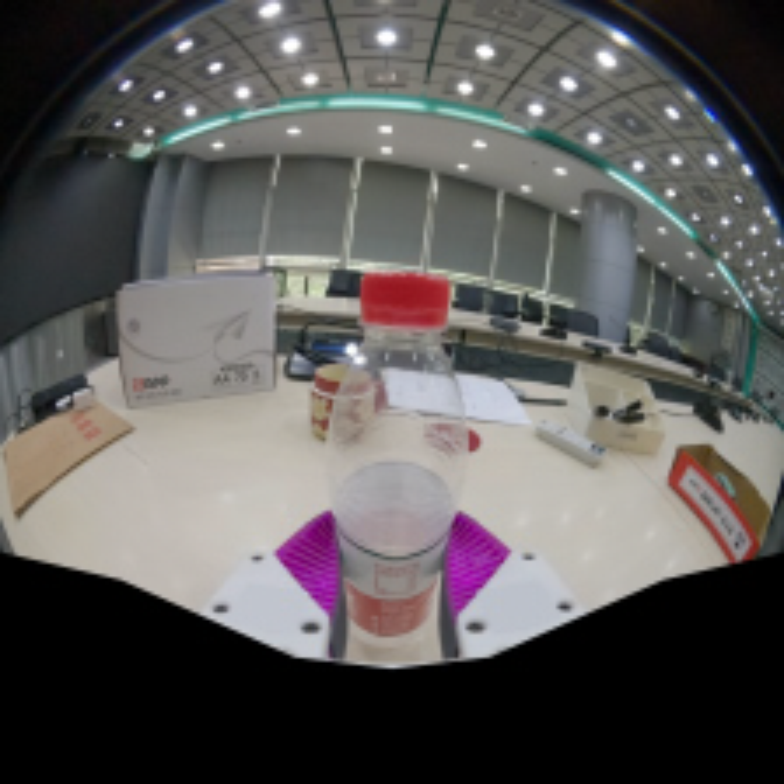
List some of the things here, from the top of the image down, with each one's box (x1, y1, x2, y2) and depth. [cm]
1. black office chair: [326, 270, 360, 298]; 447.7 cm
2. white cardboard box: [116, 273, 276, 410]; 42.8 cm
3. black office chair: [452, 284, 486, 312]; 483.3 cm
4. black office chair: [490, 290, 518, 318]; 513.3 cm
5. black office chair: [522, 294, 542, 322]; 535.8 cm
6. black office chair: [550, 304, 567, 329]; 558.9 cm
7. black office chair: [567, 308, 598, 336]; 305.8 cm
8. open beige box: [567, 364, 665, 455]; 53.9 cm
9. paper cup: [312, 364, 350, 441]; 40.7 cm
10. white power strip: [536, 420, 606, 466]; 47.7 cm

